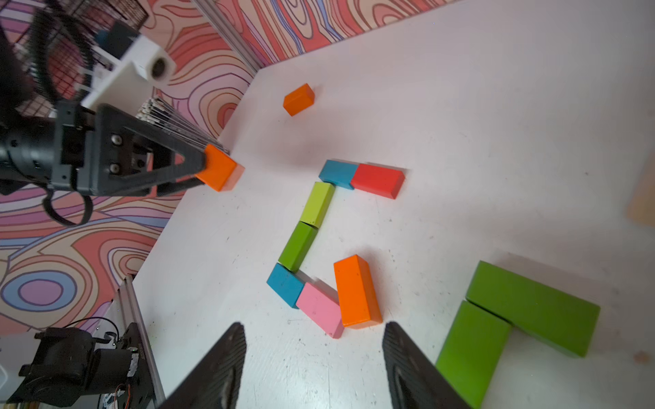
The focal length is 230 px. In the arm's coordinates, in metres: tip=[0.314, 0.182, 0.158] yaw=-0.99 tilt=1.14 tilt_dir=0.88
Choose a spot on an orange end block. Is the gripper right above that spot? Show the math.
Orange end block: at (221, 173)
Spot straight below the gripper: (410, 353)
Gap right in the picture ≈ -0.108 m
Gap up in the picture ≈ 0.131 m
Picture right, in the arm's axes = (cos(yaw), sin(yaw)) = (cos(-0.99), sin(-0.99)) = (0.549, -0.836)
Picture up, in the arm's axes = (-sin(yaw), cos(yaw)) = (0.836, 0.549)
Move = gap right · picture right + gap up · picture up = -0.108 · (0.549, -0.836) + 0.131 · (0.836, 0.549) = (0.050, 0.162) m
New position = tip + move = (0.314, 0.182) + (0.050, 0.162) = (0.364, 0.344) m
Length of the move = √(0.050² + 0.162²) = 0.170 m
Lined up (within 0.02 m)? 0.170 ≥ 0.02, so no
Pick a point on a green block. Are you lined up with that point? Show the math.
Green block: at (551, 314)
Spot straight below the gripper: (410, 353)
Gap right in the picture ≈ 0.096 m
Gap up in the picture ≈ 0.016 m
Picture right, in the arm's axes = (cos(yaw), sin(yaw)) = (cos(-0.99), sin(-0.99)) = (0.549, -0.836)
Picture up, in the arm's axes = (-sin(yaw), cos(yaw)) = (0.836, 0.549)
Move = gap right · picture right + gap up · picture up = 0.096 · (0.549, -0.836) + 0.016 · (0.836, 0.549) = (0.066, -0.071) m
New position = tip + move = (0.314, 0.182) + (0.066, -0.071) = (0.380, 0.111) m
Length of the move = √(0.066² + (-0.071)²) = 0.097 m
Lined up (within 0.02 m)? 0.097 ≥ 0.02, so no
